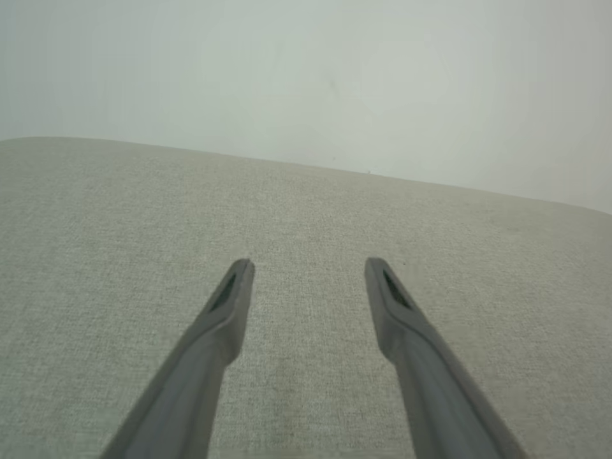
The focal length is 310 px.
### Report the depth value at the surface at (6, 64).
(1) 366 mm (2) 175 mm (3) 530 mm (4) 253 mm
3

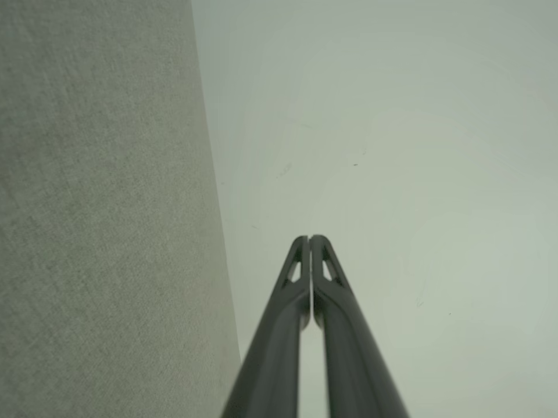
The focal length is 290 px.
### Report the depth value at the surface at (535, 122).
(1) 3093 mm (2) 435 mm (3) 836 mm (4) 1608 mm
2

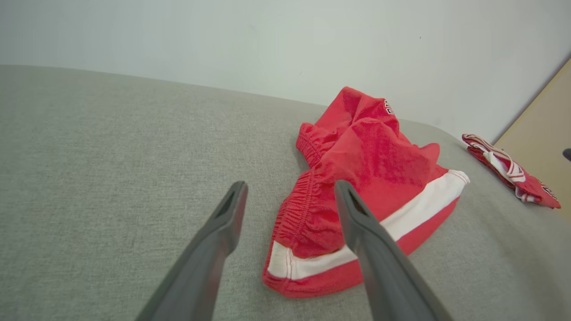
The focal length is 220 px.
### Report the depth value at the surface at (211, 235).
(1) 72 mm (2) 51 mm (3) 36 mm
1

